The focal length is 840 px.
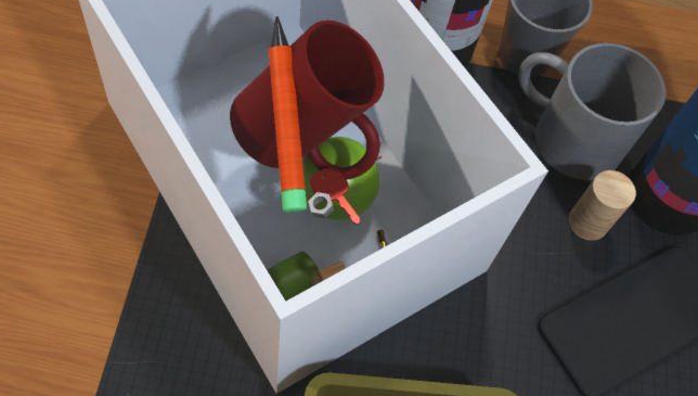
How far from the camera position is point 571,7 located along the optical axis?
759 millimetres

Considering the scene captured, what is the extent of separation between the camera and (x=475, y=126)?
58.4 centimetres

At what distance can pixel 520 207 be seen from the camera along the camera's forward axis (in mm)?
584

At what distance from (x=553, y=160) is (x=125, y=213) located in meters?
0.372

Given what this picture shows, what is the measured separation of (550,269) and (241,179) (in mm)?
270

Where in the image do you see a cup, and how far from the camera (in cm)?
(544, 8), 78.0 cm

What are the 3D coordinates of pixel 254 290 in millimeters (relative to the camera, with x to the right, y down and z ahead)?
(-59, 57, 515)

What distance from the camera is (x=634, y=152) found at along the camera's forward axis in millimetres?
762

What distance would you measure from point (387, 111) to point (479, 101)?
149 mm

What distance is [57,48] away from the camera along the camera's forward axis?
759 mm

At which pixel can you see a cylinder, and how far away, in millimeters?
[602,205], 667 millimeters

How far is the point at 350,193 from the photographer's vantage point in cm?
65.0

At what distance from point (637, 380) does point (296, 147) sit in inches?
13.07

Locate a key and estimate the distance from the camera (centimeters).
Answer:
(334, 189), 62.0 centimeters

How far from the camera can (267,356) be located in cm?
59.0

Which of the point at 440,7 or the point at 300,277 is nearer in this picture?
the point at 300,277

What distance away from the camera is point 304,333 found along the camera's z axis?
21.09 inches

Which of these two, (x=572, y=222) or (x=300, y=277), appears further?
(x=572, y=222)

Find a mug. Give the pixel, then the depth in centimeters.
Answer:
(314,105), 57.4 centimeters

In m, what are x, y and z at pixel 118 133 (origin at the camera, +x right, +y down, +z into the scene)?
(-0.201, -0.056, 0.724)
